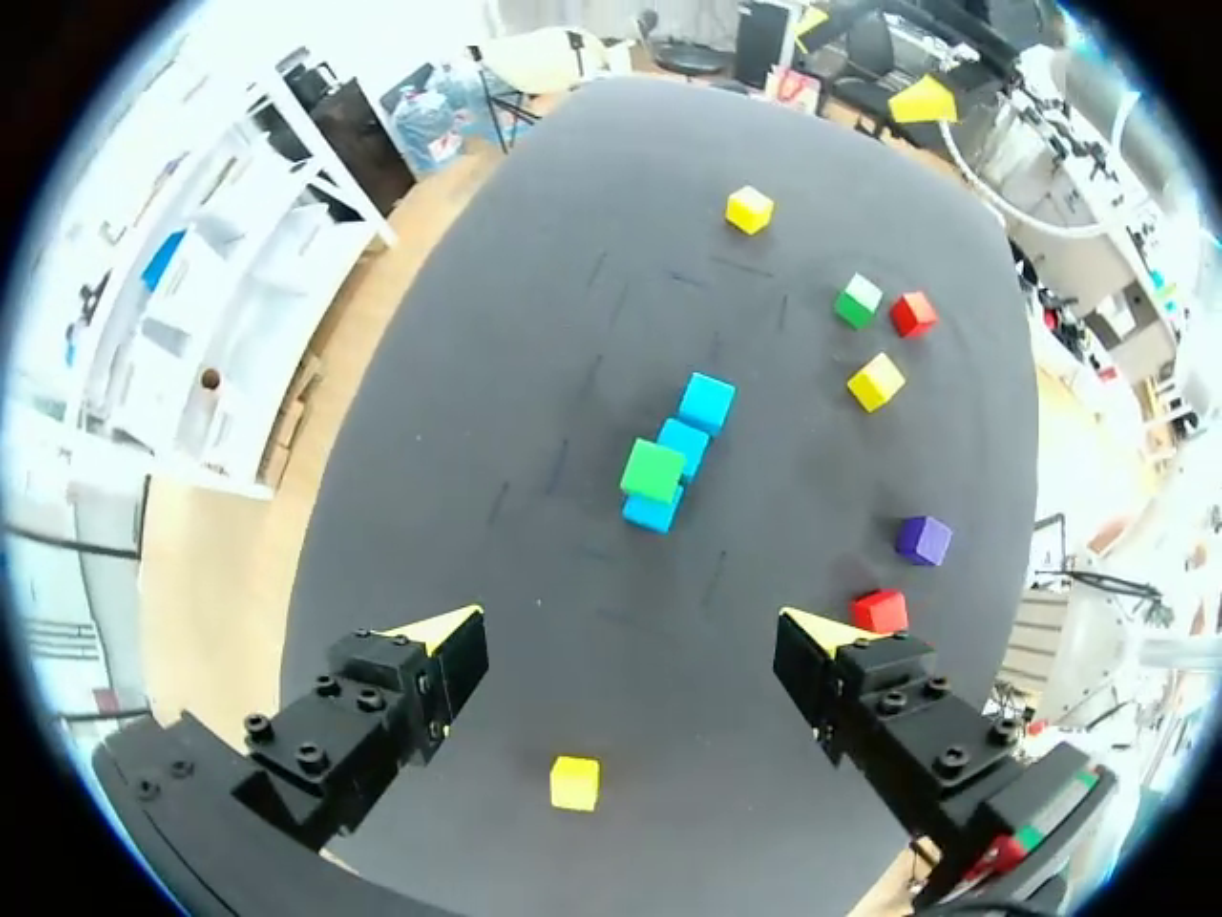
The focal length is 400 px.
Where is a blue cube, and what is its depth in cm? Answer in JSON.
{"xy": [707, 402], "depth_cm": 26.0}
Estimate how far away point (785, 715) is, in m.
0.242
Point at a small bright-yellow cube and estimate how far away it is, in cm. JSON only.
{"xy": [749, 209], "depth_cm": 29.3}
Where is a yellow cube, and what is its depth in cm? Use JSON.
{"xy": [875, 383], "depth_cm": 25.7}
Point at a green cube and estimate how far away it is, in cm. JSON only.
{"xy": [655, 467], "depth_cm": 22.4}
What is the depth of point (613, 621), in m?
0.264
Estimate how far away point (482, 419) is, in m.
0.297
